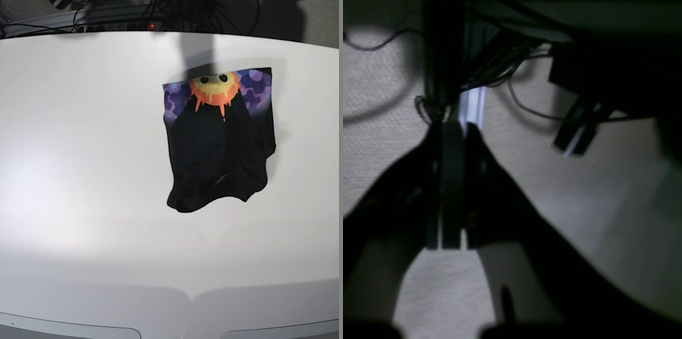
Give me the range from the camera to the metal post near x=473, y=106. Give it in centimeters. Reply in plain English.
About 63.5 centimeters.

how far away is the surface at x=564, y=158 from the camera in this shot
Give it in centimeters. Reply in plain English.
Estimated at 90.7 centimeters.

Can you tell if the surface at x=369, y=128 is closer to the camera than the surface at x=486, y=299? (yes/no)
yes

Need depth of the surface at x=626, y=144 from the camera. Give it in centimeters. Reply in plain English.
The camera is 100.0 centimeters from the surface at x=626, y=144.

